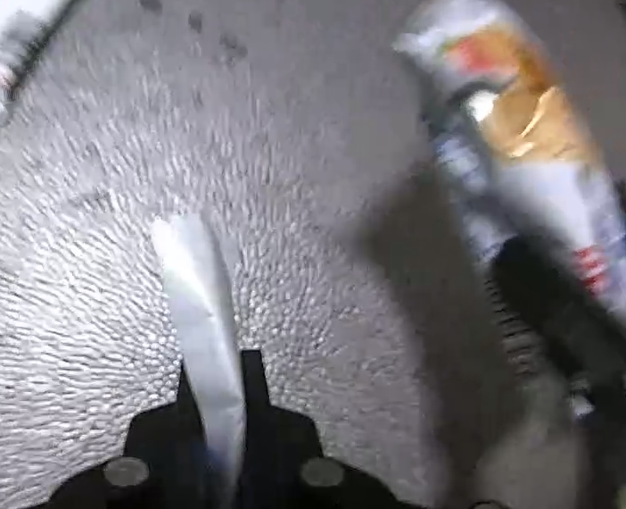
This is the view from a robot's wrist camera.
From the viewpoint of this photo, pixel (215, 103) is 190 mm away.
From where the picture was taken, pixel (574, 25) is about 270 mm away.
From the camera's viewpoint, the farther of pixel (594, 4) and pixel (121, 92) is pixel (594, 4).
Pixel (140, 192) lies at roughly 174 mm from the camera.
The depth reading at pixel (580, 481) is 198 mm.
